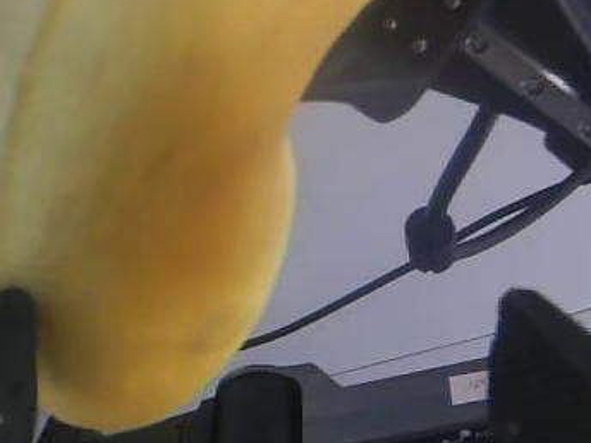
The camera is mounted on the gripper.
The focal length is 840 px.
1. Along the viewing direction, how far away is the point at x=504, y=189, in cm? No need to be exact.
105cm
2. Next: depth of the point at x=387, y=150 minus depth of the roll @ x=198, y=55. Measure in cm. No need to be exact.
95cm
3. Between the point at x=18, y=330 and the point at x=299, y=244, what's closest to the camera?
the point at x=18, y=330
